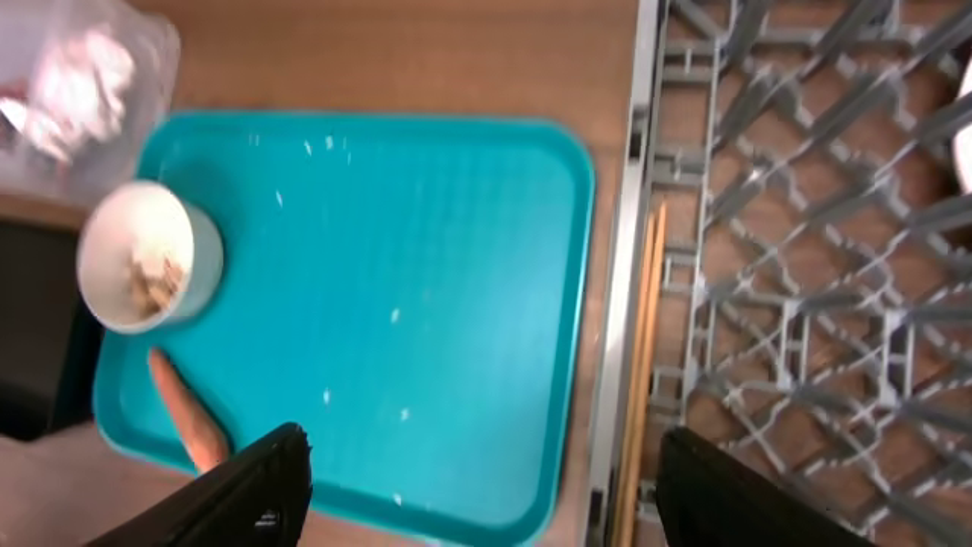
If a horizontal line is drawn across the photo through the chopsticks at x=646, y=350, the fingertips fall below it.
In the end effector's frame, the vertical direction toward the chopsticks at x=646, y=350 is down.
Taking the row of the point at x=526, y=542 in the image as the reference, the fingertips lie above it.
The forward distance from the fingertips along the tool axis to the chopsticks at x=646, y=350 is 7.2in.
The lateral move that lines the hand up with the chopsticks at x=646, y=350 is 3.9in to the right.
